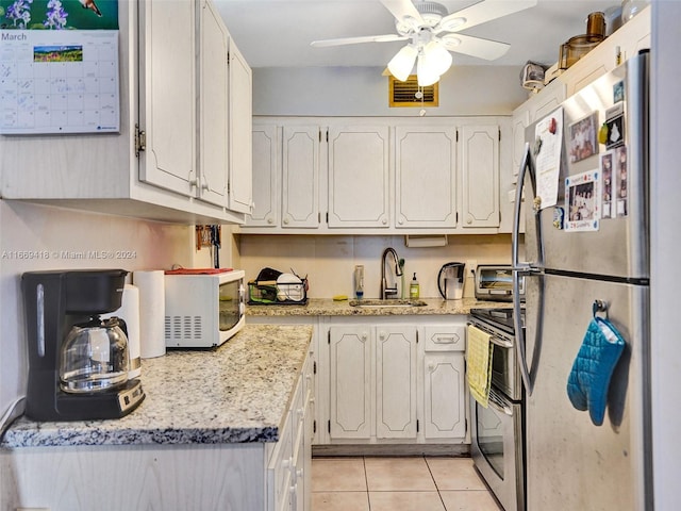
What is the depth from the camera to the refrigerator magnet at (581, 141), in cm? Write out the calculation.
Opposite edges: (597, 112), (570, 162)
Physical size across the view ~ 15.6 cm
Size in the image = sqrt((597 - 570)**2 + (162 - 112)**2) = 57 px
Focal length ~ 440 px
Distance = focal length * physical size / size in the image = 440 * 15.6 / 57 = 120.4 cm
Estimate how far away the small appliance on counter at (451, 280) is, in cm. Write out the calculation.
Opposite edges: (451, 261), (451, 300)
Physical size across the view ~ 28.5 cm
Size in the image = 300 - 261 = 39 px
Distance = focal length * physical size / size in the image = 440 * 28.5 / 39 = 321.5 cm
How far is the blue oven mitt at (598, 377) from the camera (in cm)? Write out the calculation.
Opposite edges: (608, 319), (581, 411)
Physical size across the view ~ 23.8 cm
Size in the image = sqrt((608 - 581)**2 + (411 - 319)**2) = 96 px
Distance = focal length * physical size / size in the image = 440 * 23.8 / 96 = 109.1 cm
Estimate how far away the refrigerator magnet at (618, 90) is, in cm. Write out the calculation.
Opposite edges: (618, 81), (618, 102)
Physical size across the view ~ 4.9 cm
Size in the image = 102 - 81 = 21 px
Distance = focal length * physical size / size in the image = 440 * 4.9 / 21 = 102.7 cm
